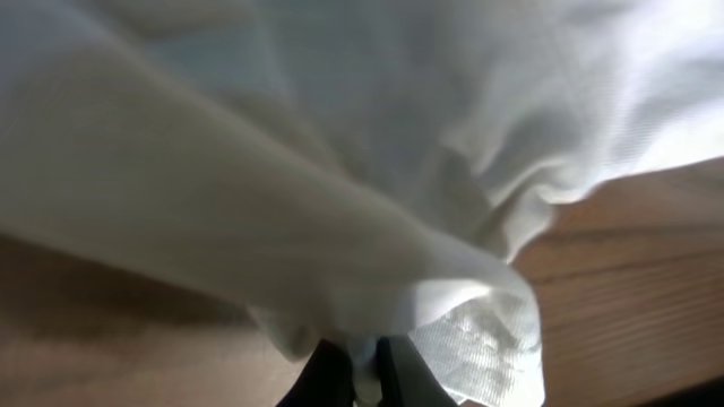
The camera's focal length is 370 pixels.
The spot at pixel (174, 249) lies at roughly 3.4 in from the camera.
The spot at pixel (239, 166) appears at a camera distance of 3.2 in.
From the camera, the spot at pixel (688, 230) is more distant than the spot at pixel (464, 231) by 0.9 in.
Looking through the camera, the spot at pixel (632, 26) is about 3.2 in away.
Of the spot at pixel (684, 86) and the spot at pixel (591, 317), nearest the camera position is the spot at pixel (684, 86).
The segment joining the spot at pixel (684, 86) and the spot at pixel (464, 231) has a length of 2.5 in.
